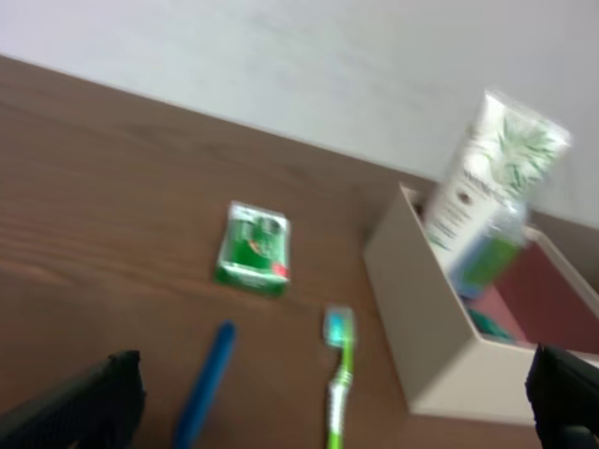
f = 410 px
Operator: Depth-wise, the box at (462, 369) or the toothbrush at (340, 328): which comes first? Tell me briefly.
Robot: The box is nearer the lens.
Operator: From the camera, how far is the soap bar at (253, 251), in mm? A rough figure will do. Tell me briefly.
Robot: Roughly 342 mm from the viewpoint.
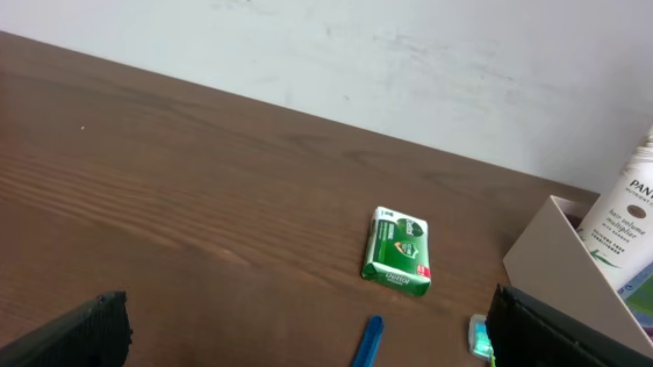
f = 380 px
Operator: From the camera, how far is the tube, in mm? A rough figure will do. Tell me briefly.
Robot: Roughly 294 mm from the viewpoint.
